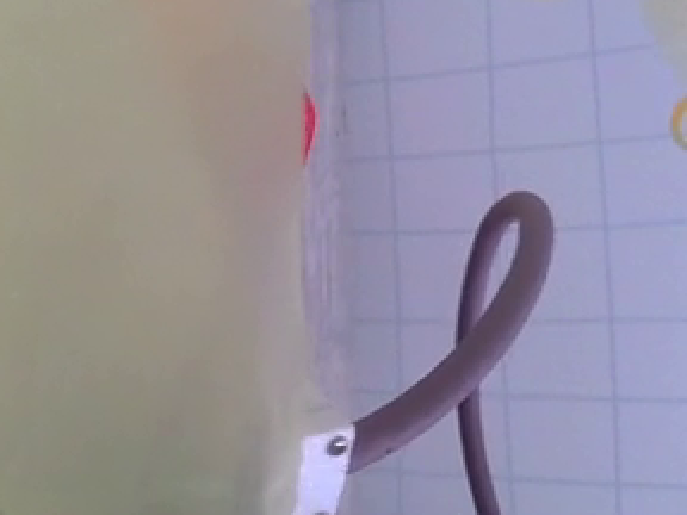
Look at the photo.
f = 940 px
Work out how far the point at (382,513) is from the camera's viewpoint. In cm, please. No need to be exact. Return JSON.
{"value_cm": 84}
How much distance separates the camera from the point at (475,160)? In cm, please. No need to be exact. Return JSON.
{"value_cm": 82}
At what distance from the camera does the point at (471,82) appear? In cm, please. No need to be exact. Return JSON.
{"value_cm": 82}
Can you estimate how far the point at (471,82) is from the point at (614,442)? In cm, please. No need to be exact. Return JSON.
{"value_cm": 32}
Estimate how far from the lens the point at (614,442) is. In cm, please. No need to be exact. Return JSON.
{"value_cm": 80}
